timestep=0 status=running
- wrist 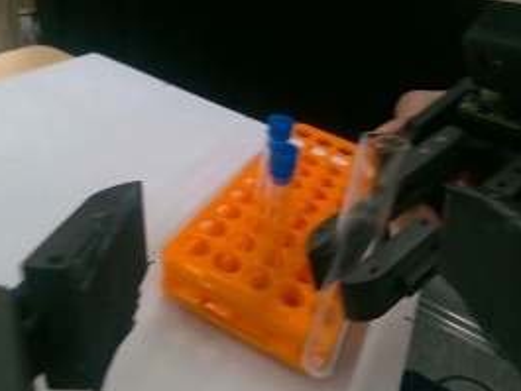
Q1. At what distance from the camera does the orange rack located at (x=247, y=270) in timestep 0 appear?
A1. about 26.4 centimetres

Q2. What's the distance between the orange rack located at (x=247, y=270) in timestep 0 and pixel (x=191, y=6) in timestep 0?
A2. about 110.8 centimetres

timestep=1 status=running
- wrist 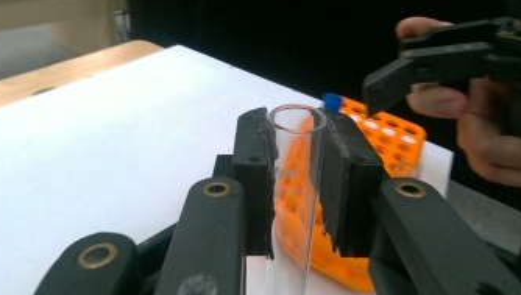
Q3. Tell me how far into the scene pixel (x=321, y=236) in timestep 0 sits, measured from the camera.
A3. about 16.1 centimetres

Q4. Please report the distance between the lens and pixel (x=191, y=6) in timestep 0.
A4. about 119.3 centimetres

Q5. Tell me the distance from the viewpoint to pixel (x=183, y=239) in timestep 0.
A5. about 27.4 centimetres

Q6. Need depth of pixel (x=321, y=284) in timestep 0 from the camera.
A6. about 15.9 centimetres

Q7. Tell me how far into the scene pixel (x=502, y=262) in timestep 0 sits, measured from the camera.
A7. about 8.2 centimetres

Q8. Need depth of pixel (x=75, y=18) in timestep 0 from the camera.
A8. about 133.8 centimetres

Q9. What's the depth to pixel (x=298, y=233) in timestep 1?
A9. about 9.7 centimetres

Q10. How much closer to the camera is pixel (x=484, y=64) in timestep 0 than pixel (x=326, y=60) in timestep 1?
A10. 93.4 centimetres

